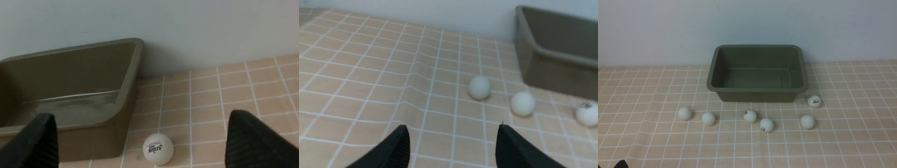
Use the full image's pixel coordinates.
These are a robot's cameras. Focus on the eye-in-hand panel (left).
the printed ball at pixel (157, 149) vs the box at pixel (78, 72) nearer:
printed ball
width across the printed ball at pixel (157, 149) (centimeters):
4.0
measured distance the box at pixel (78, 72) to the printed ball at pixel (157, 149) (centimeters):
25.9
